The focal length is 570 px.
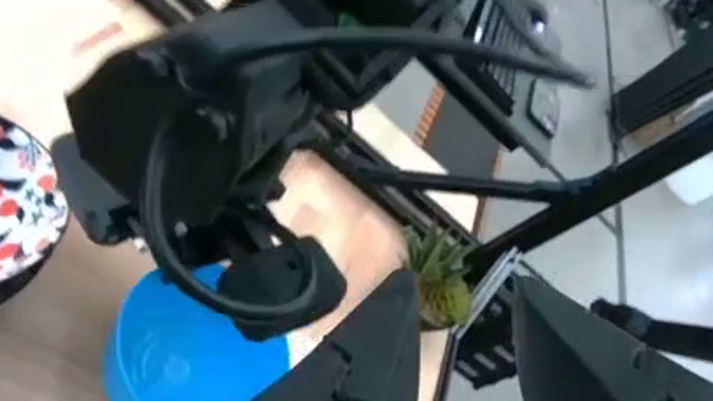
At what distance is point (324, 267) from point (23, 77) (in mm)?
455

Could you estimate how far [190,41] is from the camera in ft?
0.629

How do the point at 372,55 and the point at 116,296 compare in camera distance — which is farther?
the point at 116,296

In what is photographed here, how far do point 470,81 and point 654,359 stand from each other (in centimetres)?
109.2

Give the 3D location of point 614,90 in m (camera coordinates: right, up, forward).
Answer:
(2.091, 0.898, 4.388)

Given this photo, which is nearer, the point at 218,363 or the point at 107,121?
the point at 107,121

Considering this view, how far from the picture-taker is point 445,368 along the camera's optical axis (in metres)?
0.762

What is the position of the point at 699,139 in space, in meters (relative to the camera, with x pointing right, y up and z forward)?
(0.408, 0.073, 0.629)

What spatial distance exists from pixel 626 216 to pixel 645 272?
0.424 m

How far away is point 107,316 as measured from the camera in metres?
0.391

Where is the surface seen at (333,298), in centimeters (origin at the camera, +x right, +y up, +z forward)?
(-1.1, -5.3, 30.8)

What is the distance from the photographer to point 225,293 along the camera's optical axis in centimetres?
28.7

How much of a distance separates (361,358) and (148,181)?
163 millimetres

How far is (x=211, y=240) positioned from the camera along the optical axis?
314 millimetres

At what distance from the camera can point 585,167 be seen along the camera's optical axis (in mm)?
3373

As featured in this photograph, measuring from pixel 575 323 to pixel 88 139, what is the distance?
19.4 cm

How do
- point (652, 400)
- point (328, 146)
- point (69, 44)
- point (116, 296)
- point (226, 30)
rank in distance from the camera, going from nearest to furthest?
point (652, 400), point (226, 30), point (116, 296), point (69, 44), point (328, 146)

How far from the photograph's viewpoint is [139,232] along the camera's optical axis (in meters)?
0.269

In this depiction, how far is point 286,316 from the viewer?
281mm

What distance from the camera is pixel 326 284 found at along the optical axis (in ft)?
1.010

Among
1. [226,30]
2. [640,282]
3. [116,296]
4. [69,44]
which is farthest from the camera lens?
[640,282]

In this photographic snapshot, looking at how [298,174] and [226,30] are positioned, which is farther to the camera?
[298,174]

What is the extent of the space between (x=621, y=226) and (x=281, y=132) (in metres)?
3.713
